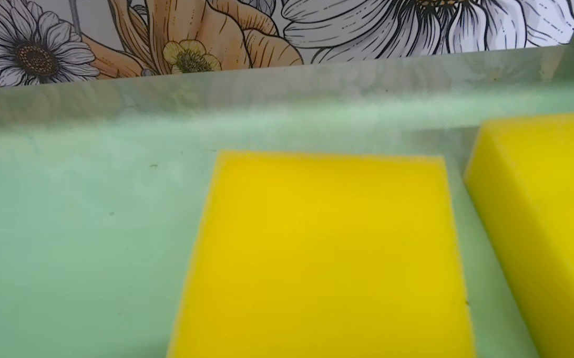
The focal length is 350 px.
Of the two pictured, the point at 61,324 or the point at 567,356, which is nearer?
the point at 567,356

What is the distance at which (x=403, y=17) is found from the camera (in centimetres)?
35.7

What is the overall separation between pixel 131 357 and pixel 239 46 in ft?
1.10

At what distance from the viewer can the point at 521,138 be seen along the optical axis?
0.11m

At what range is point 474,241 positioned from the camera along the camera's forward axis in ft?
0.40

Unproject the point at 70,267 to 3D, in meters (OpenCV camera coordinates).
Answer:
(-0.078, 0.030, 0.139)

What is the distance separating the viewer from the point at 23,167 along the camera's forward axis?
0.18 m

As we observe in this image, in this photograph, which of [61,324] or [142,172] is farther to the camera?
[142,172]

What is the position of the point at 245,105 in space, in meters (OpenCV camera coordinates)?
(-0.021, -0.037, 0.196)

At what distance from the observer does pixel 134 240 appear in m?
0.14

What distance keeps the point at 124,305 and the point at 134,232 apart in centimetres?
2.9

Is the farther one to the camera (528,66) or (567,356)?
(528,66)

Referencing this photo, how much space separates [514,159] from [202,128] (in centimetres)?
14.1

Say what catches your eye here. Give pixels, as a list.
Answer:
- plain yellow sponge (321, 312)

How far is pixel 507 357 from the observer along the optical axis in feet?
0.32

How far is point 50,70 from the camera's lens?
0.43 metres

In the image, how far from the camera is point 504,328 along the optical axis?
102 millimetres

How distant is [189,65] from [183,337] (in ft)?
1.25
